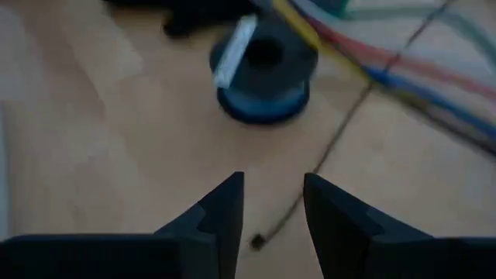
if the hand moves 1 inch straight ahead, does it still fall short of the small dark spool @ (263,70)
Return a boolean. True
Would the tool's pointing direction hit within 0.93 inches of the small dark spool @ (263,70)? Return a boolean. False
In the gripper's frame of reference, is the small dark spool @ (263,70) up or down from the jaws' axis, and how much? 1.7 inches up
